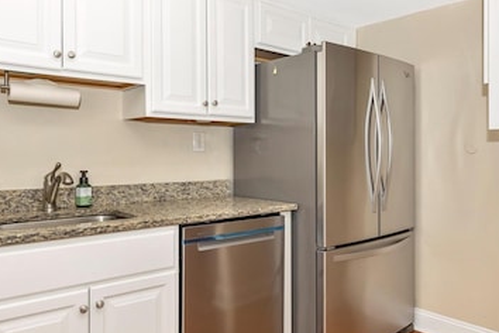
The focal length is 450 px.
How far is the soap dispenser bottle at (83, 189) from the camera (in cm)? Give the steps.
Edges: (83, 170), (83, 208)
Physical size ≈ 19.1 cm
Size in the image = 208 - 170 = 38 px
Distance from the camera = focal length × physical size / size in the image = 450 × 19.1 / 38 = 226.2 cm
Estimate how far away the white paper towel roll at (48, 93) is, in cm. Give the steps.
Edges: (7, 90), (81, 97)
Physical size ≈ 33.5 cm
Size in the image = √((81 - 7)² + (97 - 90)²) = 74 px
Distance from the camera = focal length × physical size / size in the image = 450 × 33.5 / 74 = 203.7 cm
